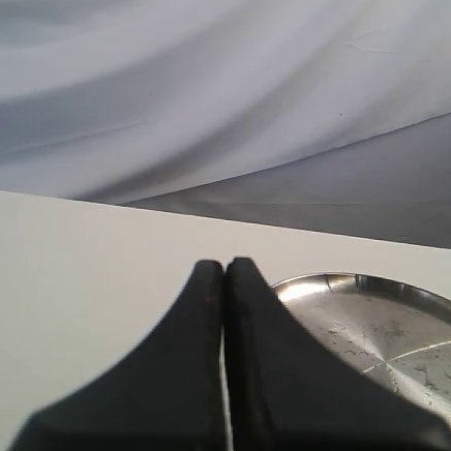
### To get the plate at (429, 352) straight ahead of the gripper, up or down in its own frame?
Down

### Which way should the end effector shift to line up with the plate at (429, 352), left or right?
right

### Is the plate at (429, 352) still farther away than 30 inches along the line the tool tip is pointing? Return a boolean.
False

